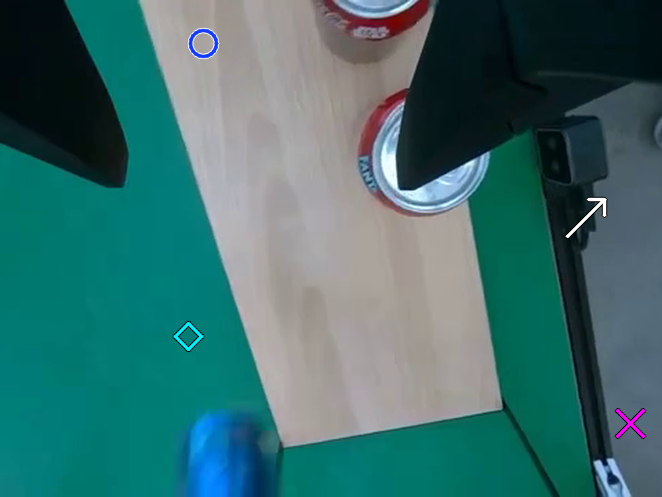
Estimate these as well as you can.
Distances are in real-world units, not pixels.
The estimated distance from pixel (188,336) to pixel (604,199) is 44 inches.
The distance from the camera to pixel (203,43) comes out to 12 inches.
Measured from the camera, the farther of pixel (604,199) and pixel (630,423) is pixel (630,423).
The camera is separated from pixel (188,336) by 17 inches.
